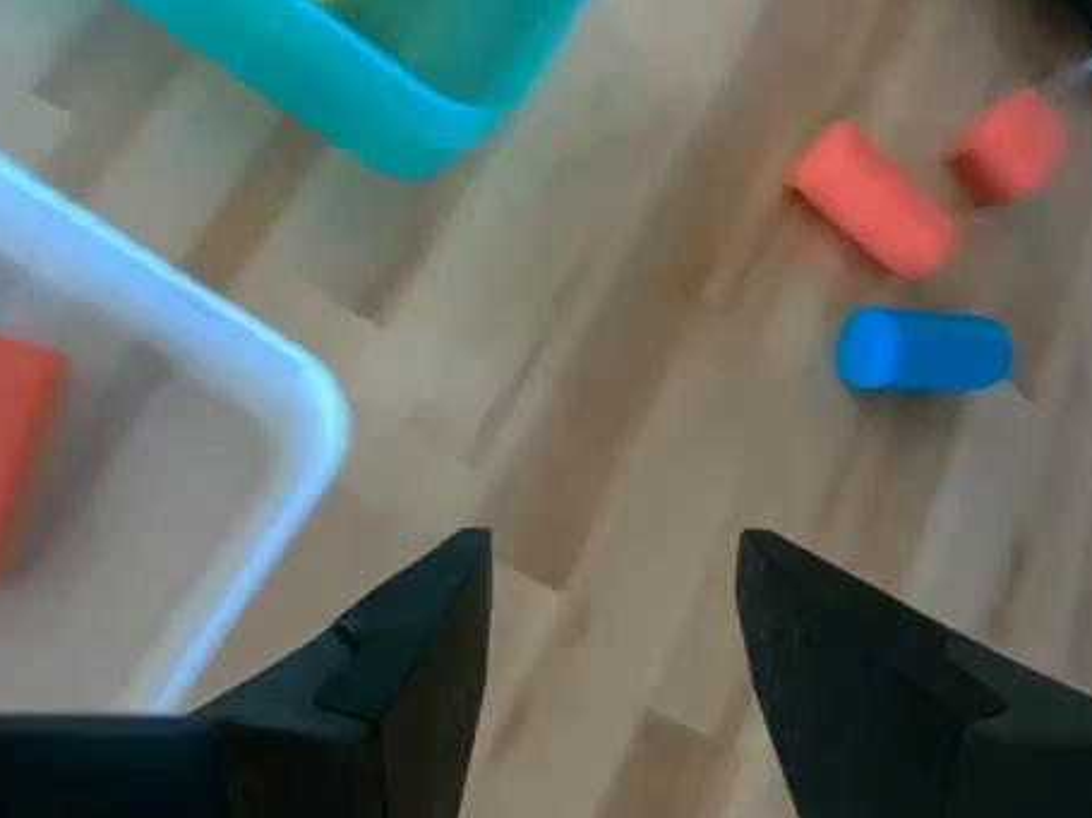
Q: I'm curious how wide the blue cylinder at x=913, y=351 is.
(a) 29 millimetres
(b) 56 millimetres
(c) 106 millimetres
(d) 202 millimetres
A: a
Q: From end to end, how long is the blue cylinder at x=913, y=351?
(a) 16 millimetres
(b) 68 millimetres
(c) 143 millimetres
(d) 33 millimetres
A: b
